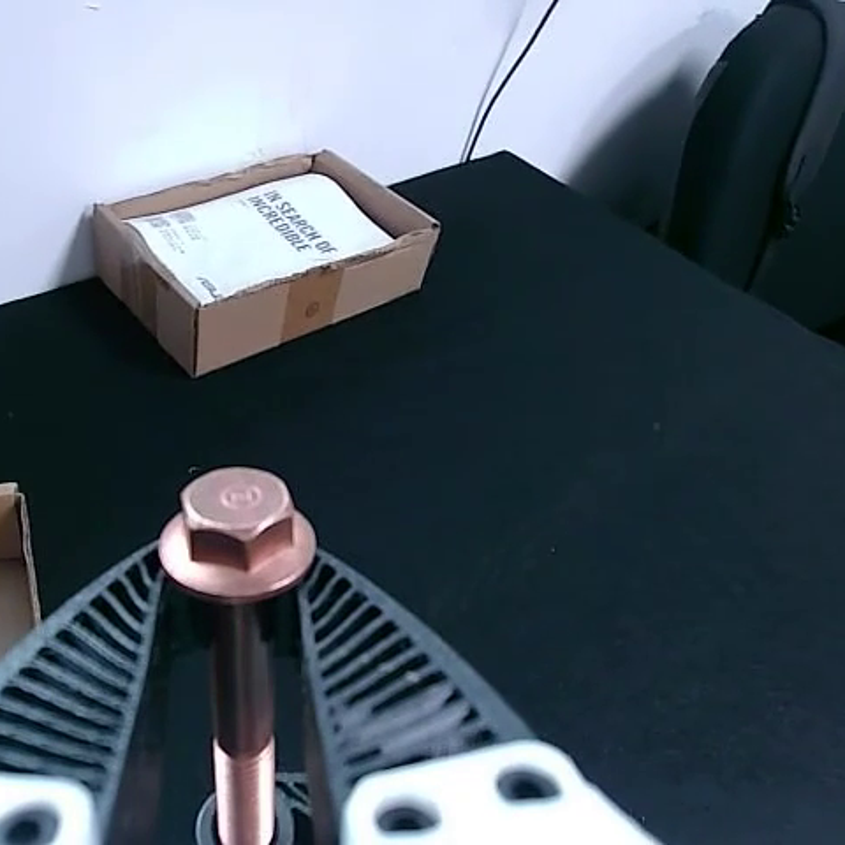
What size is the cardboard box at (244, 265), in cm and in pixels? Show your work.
Physical size: about 22.3 cm
Edge pixels: (119, 297), (430, 218)
Apparent size = sqrt((430 - 119)^2 + (297 - 218)^2) = 321 px
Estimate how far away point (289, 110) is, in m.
0.58
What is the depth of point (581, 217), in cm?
70.3
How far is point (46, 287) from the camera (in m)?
0.55
